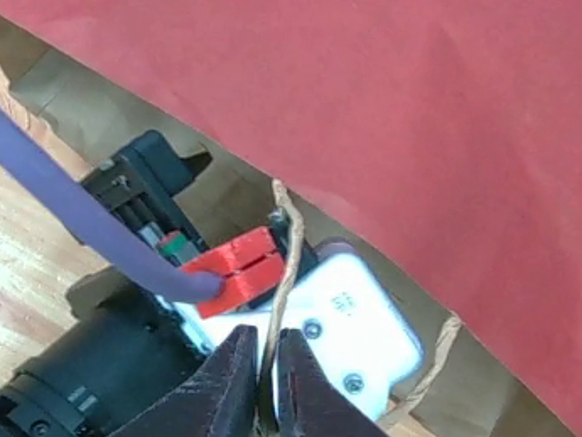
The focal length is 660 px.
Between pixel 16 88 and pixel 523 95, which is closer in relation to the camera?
pixel 523 95

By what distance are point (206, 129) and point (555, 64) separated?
14.4cm

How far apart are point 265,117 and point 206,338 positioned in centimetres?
8.8

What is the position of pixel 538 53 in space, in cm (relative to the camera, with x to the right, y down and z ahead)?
(10.1, -6.7, 26.9)

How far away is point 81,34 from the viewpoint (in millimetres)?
252

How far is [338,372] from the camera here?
0.173 meters

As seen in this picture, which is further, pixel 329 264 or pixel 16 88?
pixel 16 88

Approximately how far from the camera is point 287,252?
187 mm

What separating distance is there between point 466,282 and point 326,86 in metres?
0.087

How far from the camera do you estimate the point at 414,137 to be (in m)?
0.238

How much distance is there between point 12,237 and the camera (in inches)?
13.86

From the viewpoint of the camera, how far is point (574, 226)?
243 millimetres

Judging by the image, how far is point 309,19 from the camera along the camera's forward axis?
10.14 inches

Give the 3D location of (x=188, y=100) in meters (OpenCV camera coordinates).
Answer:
(-0.038, -0.043, 0.243)

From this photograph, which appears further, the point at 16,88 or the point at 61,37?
the point at 16,88

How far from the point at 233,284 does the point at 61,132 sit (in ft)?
0.738

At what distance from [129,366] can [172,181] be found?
0.063 metres

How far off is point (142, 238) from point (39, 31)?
0.317 ft

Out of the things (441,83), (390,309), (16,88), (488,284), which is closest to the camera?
(390,309)

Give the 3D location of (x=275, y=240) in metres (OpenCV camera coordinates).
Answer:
(-0.004, 0.007, 0.193)

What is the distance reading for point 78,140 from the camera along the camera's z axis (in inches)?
14.28

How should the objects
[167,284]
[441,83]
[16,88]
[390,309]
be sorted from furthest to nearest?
[16,88]
[441,83]
[390,309]
[167,284]

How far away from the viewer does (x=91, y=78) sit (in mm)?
366
